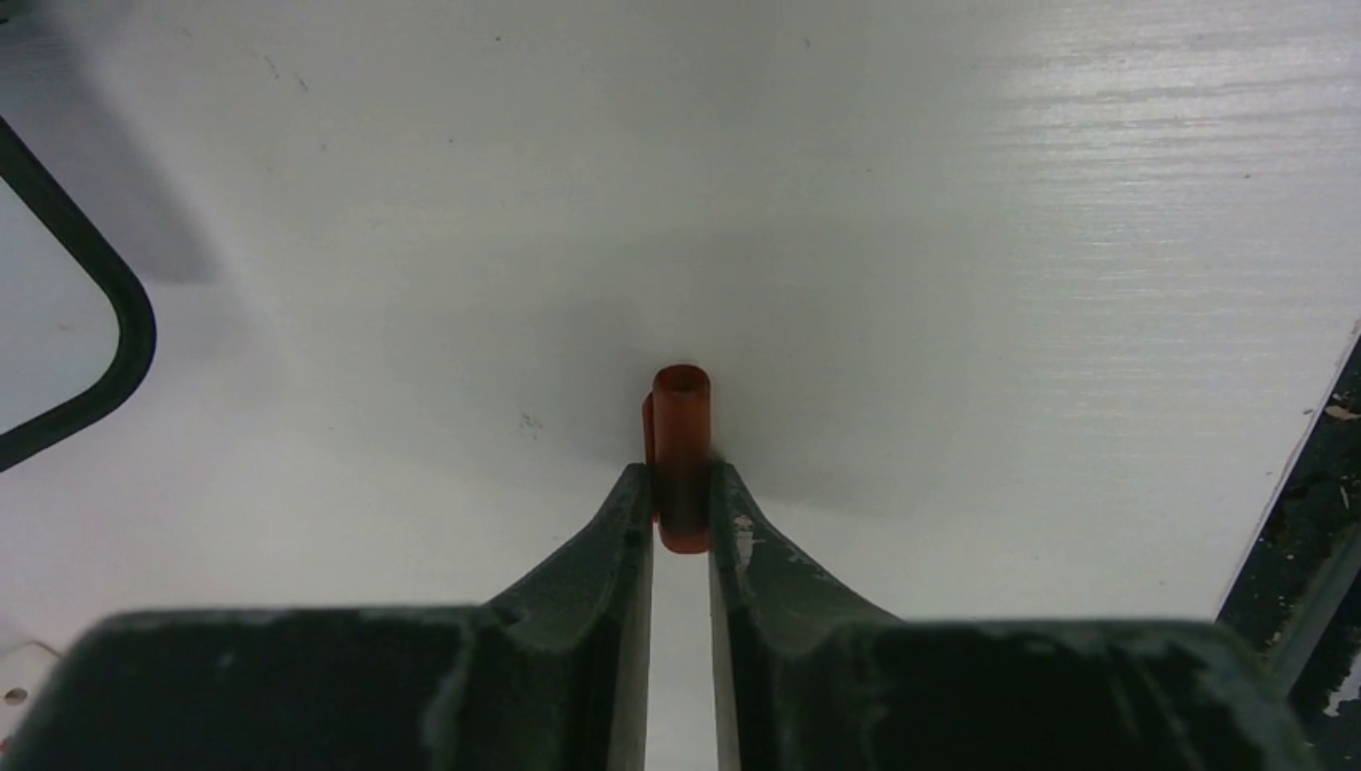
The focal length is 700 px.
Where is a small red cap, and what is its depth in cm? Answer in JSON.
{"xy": [681, 418], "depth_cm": 13.1}
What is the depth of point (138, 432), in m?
0.200
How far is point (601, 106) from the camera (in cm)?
10.6
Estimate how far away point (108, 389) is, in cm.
12.8
